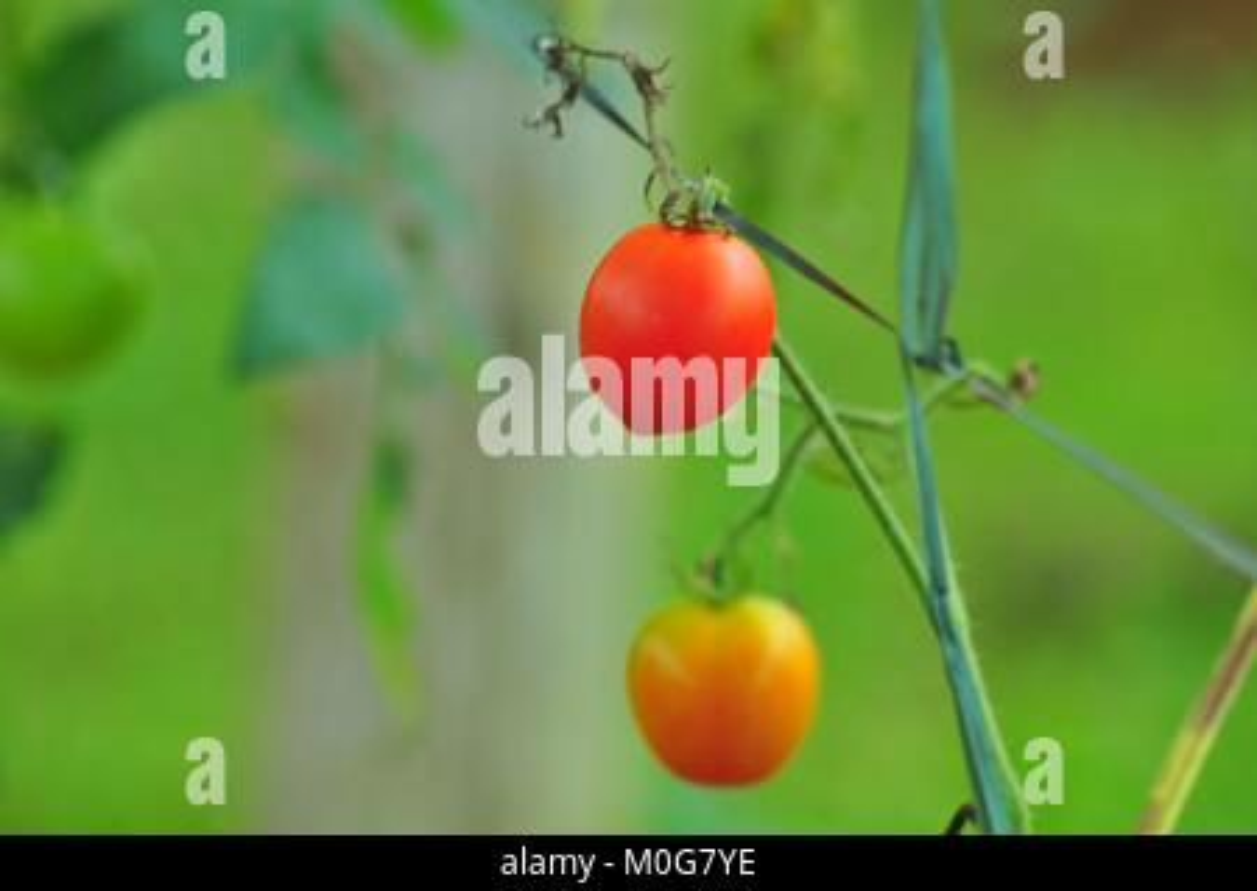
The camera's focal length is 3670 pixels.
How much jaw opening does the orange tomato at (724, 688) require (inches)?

I'd estimate 1.3 in.

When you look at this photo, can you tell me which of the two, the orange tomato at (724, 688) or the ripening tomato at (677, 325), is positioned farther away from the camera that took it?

The orange tomato is further.

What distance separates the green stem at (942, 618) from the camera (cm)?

It's 54.6 cm away.

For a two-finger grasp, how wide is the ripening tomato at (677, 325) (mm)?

It's about 33 mm across.

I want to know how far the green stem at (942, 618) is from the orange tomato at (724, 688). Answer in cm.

That's roughly 10.6 cm.

